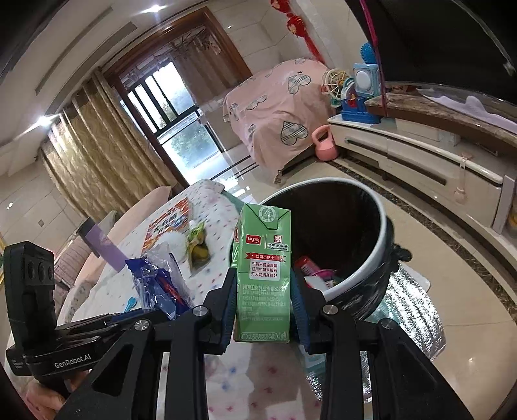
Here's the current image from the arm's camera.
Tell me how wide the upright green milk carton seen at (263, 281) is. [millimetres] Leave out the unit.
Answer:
32
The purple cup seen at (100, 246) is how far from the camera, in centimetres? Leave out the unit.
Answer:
44.2
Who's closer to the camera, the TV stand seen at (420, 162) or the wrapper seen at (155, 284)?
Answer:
wrapper
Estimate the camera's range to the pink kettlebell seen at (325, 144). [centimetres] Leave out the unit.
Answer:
131.2
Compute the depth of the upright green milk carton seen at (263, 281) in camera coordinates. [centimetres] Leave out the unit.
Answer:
11.0
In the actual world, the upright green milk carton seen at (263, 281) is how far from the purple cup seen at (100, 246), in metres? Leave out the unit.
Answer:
0.587
